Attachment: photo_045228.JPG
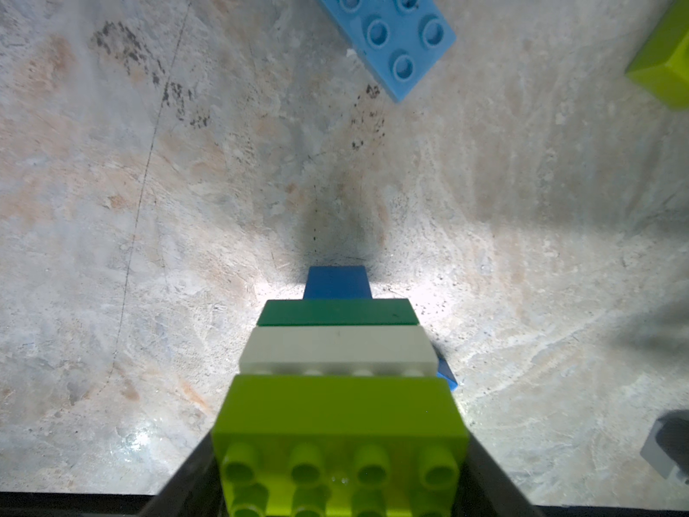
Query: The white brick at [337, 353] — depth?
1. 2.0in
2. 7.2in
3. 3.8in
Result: 3
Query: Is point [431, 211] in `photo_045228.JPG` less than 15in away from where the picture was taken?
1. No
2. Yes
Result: 2
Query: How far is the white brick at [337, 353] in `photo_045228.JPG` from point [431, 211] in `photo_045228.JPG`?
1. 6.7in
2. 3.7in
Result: 2
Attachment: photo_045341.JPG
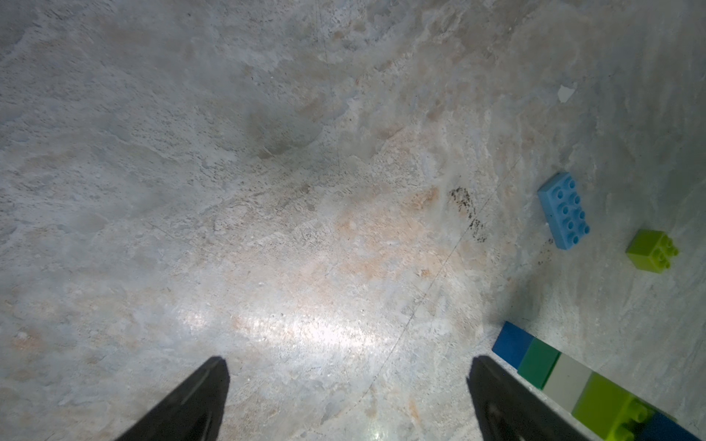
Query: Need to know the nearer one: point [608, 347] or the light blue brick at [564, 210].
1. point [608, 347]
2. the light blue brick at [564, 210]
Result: 2
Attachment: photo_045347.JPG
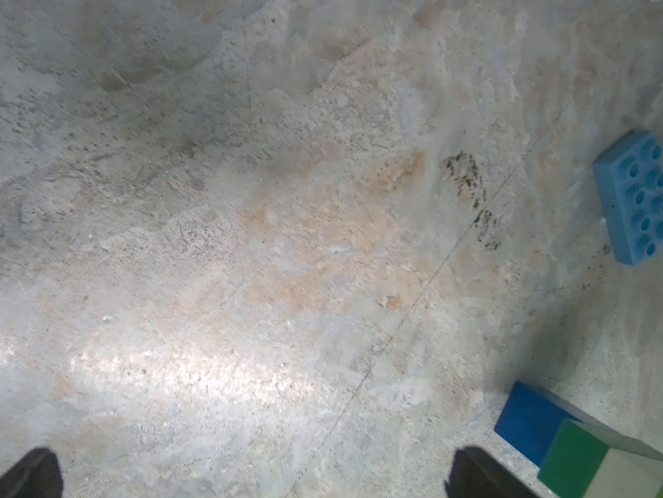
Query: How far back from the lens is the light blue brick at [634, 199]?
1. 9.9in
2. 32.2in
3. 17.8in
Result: 1
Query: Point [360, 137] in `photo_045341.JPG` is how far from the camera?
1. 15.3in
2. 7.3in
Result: 2
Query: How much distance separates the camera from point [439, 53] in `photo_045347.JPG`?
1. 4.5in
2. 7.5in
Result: 2
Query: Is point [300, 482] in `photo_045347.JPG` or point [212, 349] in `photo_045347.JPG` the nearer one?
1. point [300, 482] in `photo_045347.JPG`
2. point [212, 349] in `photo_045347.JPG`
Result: 2
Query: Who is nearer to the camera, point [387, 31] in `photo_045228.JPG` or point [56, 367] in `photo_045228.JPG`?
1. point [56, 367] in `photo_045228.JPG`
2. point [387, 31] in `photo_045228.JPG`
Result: 2
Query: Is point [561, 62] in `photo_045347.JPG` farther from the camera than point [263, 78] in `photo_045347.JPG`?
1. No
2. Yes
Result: 2
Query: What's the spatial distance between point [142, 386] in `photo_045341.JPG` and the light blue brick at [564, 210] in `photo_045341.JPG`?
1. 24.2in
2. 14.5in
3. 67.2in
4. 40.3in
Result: 2
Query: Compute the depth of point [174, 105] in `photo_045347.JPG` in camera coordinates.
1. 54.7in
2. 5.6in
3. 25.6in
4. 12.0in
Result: 2
